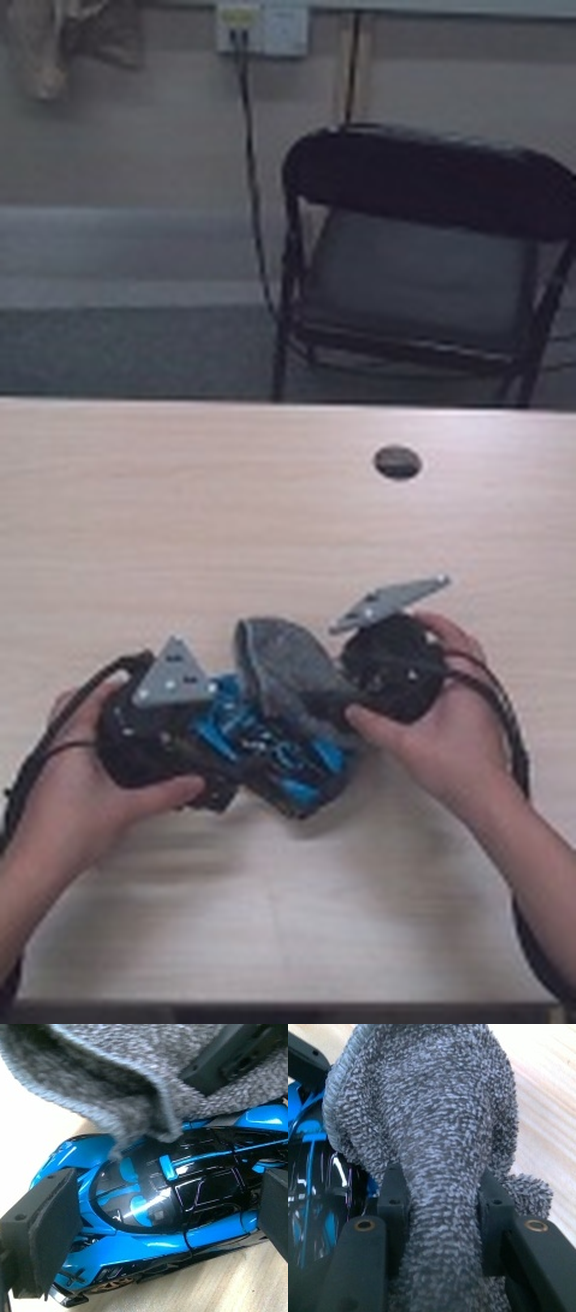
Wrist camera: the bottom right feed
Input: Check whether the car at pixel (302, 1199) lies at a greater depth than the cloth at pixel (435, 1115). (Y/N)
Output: Y
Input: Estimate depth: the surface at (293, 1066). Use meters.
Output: 0.127 m
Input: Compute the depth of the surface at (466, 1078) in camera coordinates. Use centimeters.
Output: 8.4 cm
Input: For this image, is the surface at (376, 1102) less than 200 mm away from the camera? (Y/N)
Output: Y
